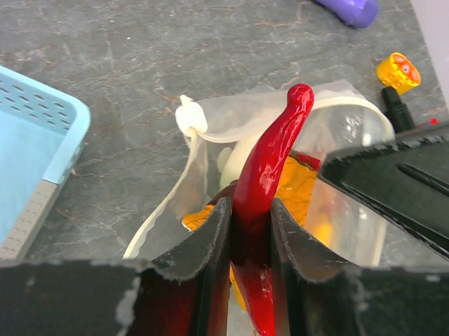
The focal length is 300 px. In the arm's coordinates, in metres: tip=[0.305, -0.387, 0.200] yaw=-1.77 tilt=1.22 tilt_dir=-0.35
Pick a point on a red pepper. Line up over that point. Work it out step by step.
Red pepper: pixel (264, 164)
Going straight down, the gripper lands at: (251, 206)
Offset right in the image ~ -0.009 m (as if seen from straight overhead; perspective puts the point's pixel right of the landing spot)
Offset up in the image ~ 0.009 m
Image right, in the arm's axes = (cos(yaw), sin(yaw)) = (cos(-1.77), sin(-1.77)) = (-0.198, -0.980)
Image up, in the arm's axes = (-sin(yaw), cos(yaw)) = (0.980, -0.198)
Move = offset right * image right + offset up * image up = -0.009 * (-0.198, -0.980) + 0.009 * (0.980, -0.198) = (0.011, 0.007) m
Goal = tip + move = (0.305, -0.387) + (0.011, 0.007) = (0.316, -0.380) m
Distance to move = sqrt(0.011**2 + 0.007**2) = 0.013 m
Lined up before moving (within 0.02 m)? 0.013 < 0.02, so yes
